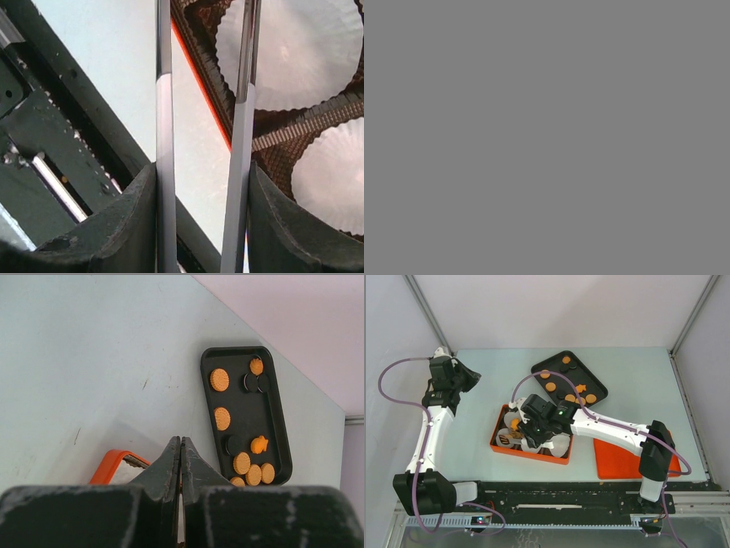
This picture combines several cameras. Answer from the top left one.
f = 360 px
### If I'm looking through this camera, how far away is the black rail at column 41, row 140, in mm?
About 333 mm.

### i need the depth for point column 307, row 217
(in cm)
About 8.9 cm.

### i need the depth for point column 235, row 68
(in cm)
About 25.4 cm.

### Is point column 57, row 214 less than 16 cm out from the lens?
No.

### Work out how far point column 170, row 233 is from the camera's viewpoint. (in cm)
About 12.5 cm.

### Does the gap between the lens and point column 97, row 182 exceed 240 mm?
Yes.

